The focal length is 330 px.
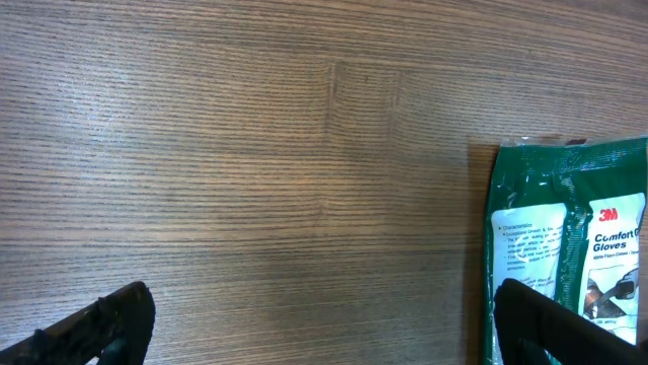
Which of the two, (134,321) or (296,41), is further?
(296,41)

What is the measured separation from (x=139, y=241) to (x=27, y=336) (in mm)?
67

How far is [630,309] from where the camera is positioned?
23.1 centimetres

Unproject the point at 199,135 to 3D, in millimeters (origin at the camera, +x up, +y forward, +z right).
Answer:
(23, 159, -61)

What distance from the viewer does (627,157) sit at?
0.730 ft

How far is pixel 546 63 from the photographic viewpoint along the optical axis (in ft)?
0.661

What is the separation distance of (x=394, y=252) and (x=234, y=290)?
0.308 ft

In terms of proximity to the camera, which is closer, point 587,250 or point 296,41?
point 296,41

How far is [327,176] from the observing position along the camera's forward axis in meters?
0.179

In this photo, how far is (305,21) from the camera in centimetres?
16.3

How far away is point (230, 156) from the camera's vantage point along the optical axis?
0.539 feet

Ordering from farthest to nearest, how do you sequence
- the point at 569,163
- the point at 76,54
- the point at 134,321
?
the point at 569,163 > the point at 76,54 > the point at 134,321

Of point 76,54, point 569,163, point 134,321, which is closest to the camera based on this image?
point 134,321

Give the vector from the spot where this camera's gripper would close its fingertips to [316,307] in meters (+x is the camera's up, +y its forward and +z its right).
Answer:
(-0.038, 0.095, -0.004)

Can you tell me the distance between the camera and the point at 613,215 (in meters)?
0.215

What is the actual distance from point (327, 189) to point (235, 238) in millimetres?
55

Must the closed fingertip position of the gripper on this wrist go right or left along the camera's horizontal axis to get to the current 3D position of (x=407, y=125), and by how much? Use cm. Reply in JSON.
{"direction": "right", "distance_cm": 4.8}

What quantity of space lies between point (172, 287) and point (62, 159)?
78 mm

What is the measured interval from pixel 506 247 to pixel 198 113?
19.4 centimetres

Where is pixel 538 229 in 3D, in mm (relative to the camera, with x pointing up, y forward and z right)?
(-29, 205, 134)

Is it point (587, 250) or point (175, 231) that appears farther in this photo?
point (587, 250)

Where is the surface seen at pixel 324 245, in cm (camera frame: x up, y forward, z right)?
(-3.5, 18.5, 0.0)

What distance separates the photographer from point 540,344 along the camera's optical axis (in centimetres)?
6.8

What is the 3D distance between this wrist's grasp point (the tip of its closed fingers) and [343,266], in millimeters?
96

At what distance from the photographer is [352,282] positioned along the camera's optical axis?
19.3 cm

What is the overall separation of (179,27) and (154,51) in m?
0.016

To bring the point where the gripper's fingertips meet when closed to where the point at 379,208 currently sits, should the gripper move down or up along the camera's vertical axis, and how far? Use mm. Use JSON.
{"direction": "up", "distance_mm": 19}
